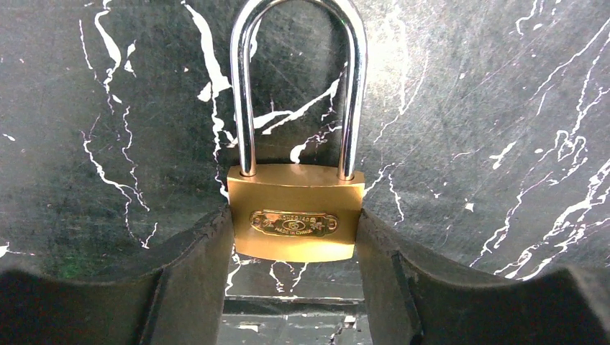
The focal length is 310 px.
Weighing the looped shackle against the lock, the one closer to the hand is the lock.
